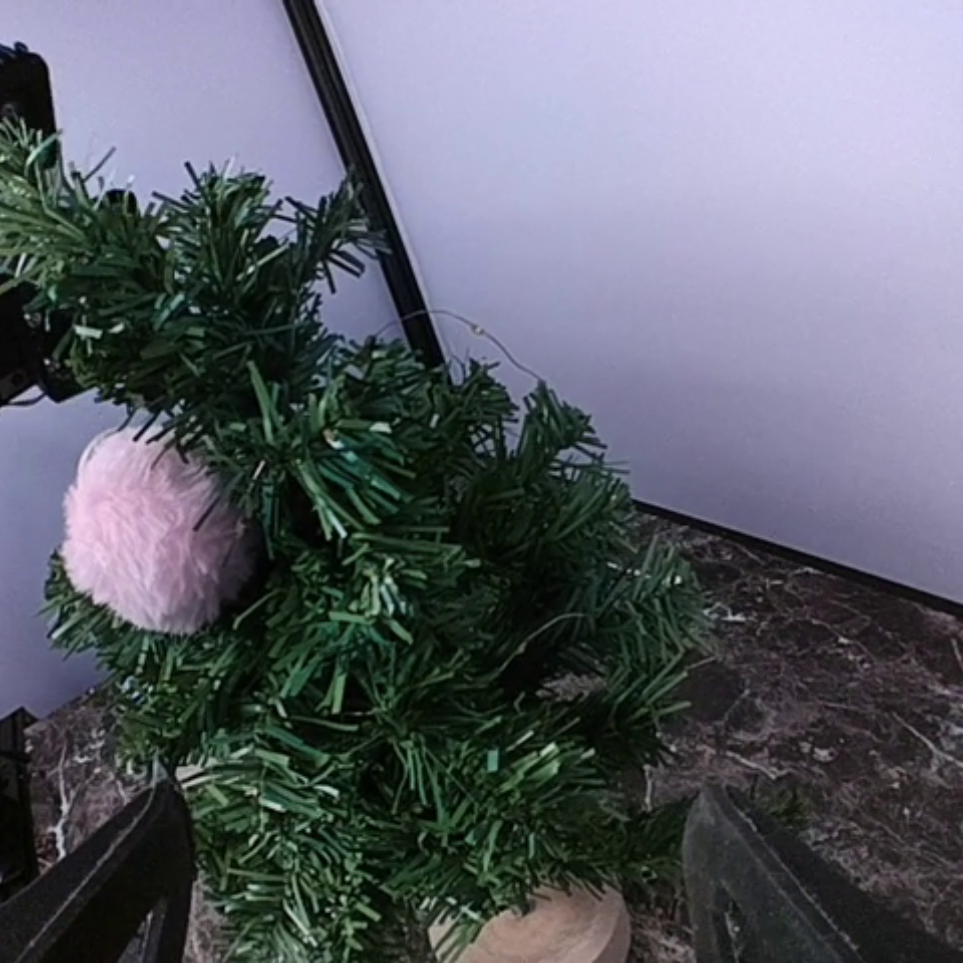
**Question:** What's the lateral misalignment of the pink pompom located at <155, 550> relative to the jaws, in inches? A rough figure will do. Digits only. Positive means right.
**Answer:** -3

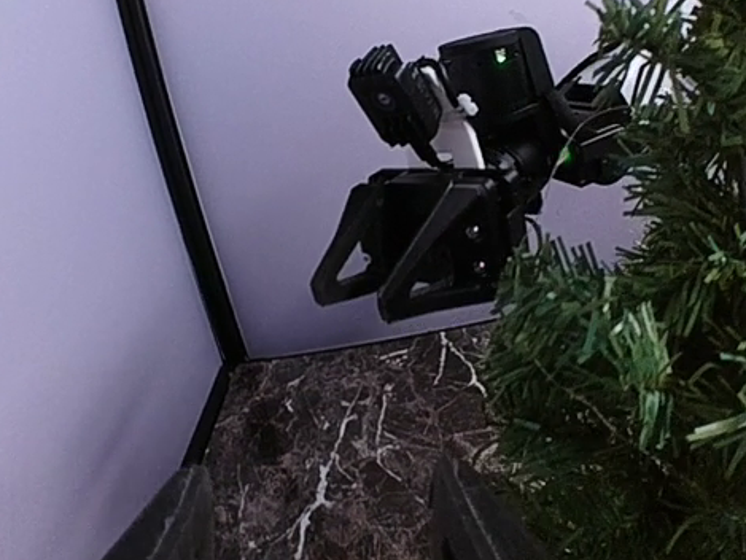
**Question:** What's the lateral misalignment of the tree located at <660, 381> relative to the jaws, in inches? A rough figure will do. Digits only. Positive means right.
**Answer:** 3

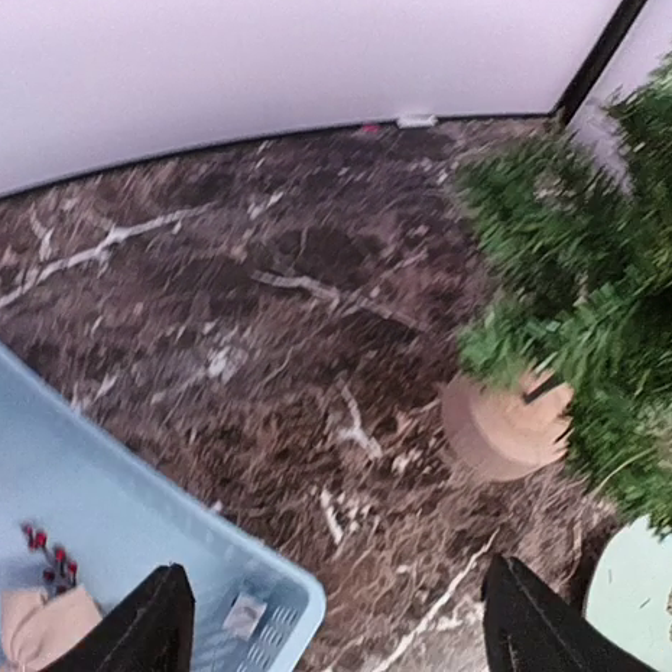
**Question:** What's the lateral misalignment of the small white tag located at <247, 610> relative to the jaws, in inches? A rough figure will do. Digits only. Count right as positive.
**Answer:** -2

